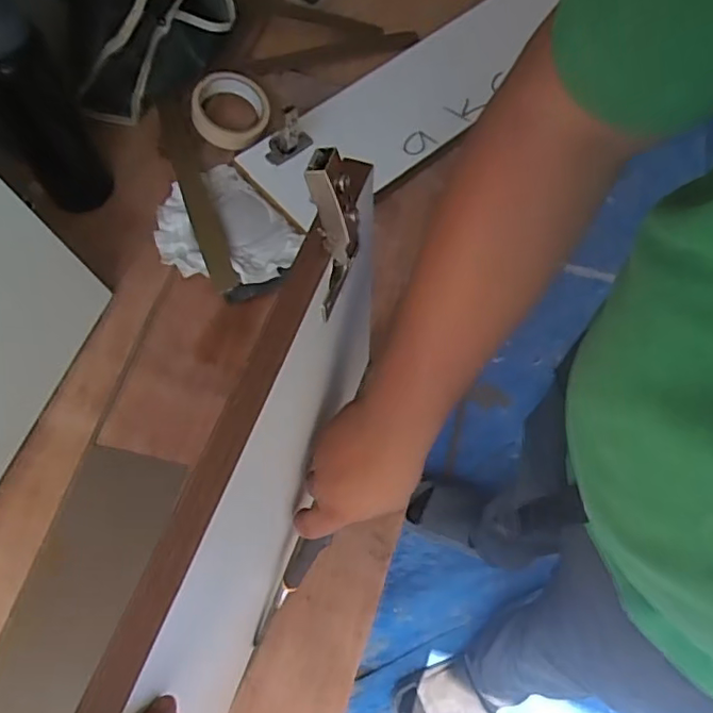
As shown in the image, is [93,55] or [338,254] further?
[93,55]

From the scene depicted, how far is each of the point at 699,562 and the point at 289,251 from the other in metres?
0.556

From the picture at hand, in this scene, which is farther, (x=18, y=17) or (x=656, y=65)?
(x=18, y=17)

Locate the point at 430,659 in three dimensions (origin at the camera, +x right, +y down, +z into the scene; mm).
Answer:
(141, 577, 1148)

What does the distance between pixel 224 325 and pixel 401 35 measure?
528mm

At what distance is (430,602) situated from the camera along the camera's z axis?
1.181 meters

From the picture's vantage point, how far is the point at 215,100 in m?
0.838

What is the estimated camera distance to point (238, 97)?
837mm

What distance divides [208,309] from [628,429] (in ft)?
1.696

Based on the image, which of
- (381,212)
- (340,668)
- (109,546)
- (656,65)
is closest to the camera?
(656,65)

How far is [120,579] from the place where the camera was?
0.626 m

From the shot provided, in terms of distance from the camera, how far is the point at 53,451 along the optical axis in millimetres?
643

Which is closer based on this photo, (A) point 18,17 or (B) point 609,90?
(B) point 609,90

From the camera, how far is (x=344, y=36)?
90.7cm

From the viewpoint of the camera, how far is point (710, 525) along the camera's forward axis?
26.1 cm

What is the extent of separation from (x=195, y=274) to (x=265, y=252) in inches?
3.37

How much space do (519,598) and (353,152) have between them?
2.993ft

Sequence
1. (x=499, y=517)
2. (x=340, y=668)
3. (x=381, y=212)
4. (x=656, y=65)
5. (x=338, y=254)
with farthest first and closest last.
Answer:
(x=499, y=517)
(x=381, y=212)
(x=340, y=668)
(x=338, y=254)
(x=656, y=65)

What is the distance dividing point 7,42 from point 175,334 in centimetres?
31.4

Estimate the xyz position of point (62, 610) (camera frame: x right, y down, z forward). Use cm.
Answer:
(-29.1, 25.1, 60.1)

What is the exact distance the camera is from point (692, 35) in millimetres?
236

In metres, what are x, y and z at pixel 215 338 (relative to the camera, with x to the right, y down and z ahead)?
(-0.162, -0.020, 0.705)

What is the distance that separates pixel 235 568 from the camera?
0.573m
